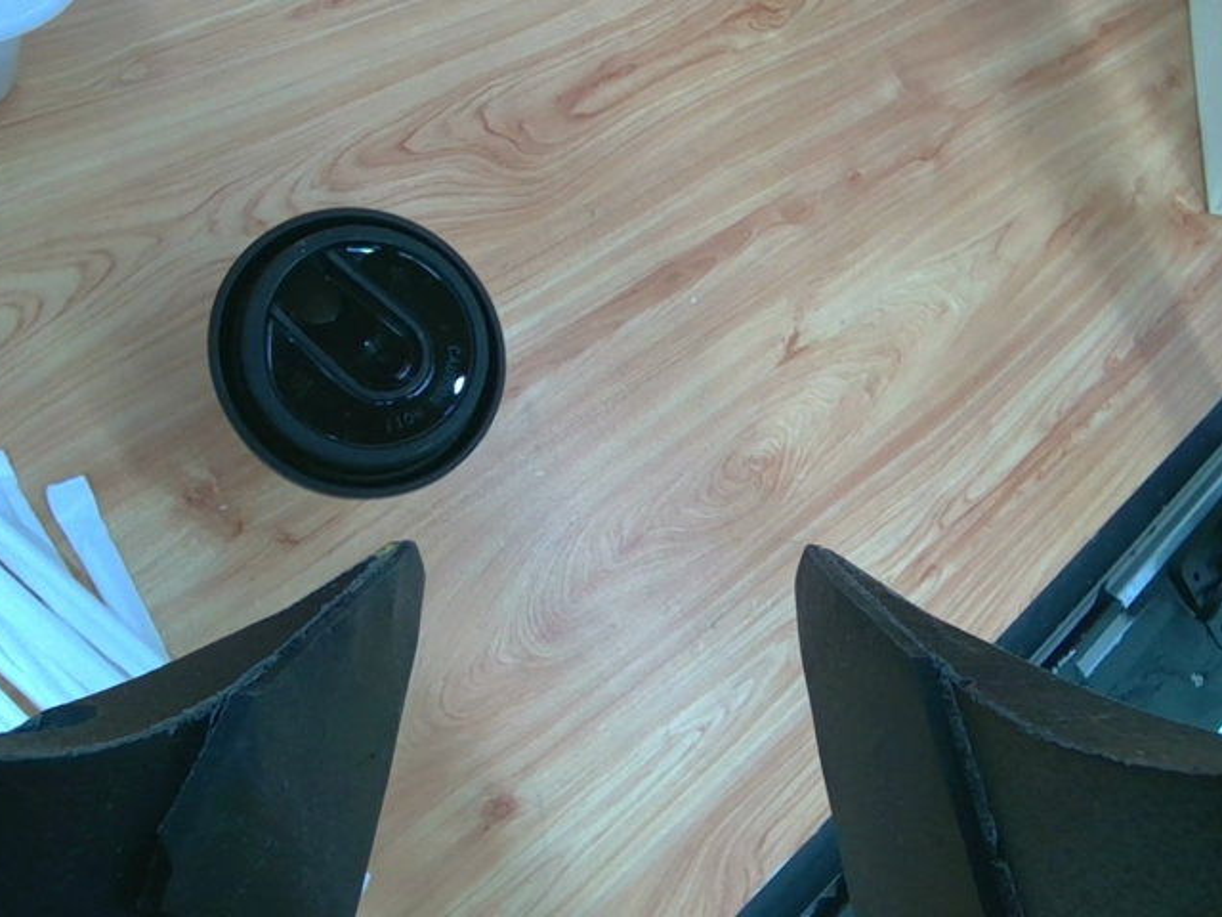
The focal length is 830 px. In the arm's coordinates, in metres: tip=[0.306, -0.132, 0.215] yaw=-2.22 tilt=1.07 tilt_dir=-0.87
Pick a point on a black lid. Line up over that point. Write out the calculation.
Black lid: pixel (356, 344)
Where the gripper would land: (427, 577)
Gap right in the picture ≈ -0.040 m
Gap up in the picture ≈ 0.066 m
Picture right, in the arm's axes = (cos(yaw), sin(yaw)) = (cos(-2.22), sin(-2.22)) = (-0.605, -0.797)
Picture up, in the arm's axes = (-sin(yaw), cos(yaw)) = (0.797, -0.605)
Move = gap right × picture right + gap up × picture up = -0.040 × (-0.605, -0.797) + 0.066 × (0.797, -0.605) = (0.077, -0.008) m
New position = tip + move = (0.306, -0.132) + (0.077, -0.008) = (0.383, -0.140) m
Length of the move = √(0.077² + (-0.008)²) = 0.077 m
Lined up to begin with (within 0.02 m)? 0.077 ≥ 0.02, so no
